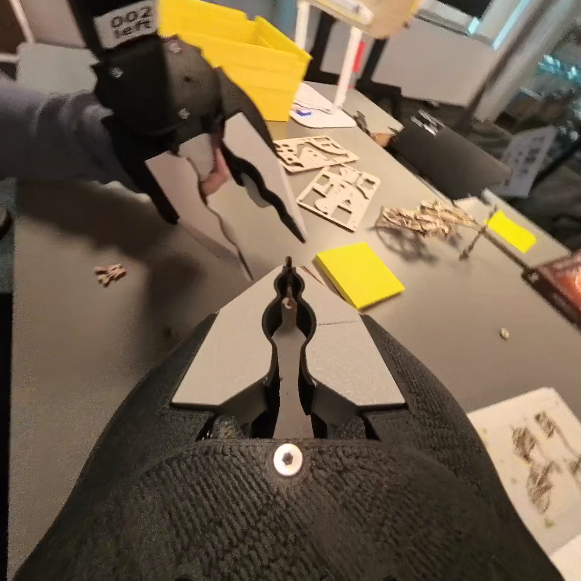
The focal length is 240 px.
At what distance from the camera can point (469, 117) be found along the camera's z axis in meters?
0.614

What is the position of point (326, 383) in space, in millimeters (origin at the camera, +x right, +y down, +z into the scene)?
(10, 27, 70)

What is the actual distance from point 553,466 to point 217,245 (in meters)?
0.314

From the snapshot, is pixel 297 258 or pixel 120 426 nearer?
pixel 120 426

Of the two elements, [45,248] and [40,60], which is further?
[40,60]

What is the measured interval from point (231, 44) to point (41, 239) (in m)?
0.345

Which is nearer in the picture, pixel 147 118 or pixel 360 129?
pixel 147 118

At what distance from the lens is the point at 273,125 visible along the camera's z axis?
45.8 cm

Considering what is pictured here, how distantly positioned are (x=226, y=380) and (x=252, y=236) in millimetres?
226

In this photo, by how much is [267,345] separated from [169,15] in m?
0.624

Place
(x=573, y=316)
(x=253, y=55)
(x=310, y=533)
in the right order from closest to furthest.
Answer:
(x=310, y=533) < (x=573, y=316) < (x=253, y=55)

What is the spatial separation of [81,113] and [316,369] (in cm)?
26.6

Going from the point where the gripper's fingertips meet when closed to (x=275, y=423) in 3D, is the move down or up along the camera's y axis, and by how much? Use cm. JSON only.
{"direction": "down", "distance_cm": 10.9}

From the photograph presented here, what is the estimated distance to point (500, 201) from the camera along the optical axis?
50.5 centimetres

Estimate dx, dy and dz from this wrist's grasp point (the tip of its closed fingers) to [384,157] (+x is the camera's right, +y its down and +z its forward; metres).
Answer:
(0.191, -0.257, 0.343)

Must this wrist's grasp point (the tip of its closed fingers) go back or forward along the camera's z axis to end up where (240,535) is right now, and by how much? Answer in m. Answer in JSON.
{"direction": "back", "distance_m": 0.112}

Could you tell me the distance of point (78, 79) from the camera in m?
0.382

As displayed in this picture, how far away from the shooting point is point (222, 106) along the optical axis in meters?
0.169

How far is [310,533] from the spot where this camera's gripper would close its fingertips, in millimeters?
125

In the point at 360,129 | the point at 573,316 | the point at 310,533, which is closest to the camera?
the point at 310,533

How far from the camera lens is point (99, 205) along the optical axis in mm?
249

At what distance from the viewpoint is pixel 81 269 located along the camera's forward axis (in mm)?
206

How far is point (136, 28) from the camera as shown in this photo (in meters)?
0.140

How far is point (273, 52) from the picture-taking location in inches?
14.31

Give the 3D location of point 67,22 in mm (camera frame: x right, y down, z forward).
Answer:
(-1582, -1899, 1728)

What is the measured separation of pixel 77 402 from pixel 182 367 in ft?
0.456

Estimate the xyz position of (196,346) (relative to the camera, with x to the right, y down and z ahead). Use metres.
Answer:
(-0.032, 0.019, 0.082)
